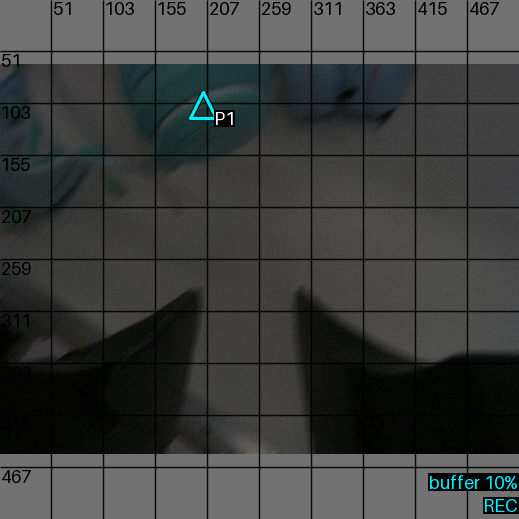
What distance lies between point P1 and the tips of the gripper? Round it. approximately 9 cm
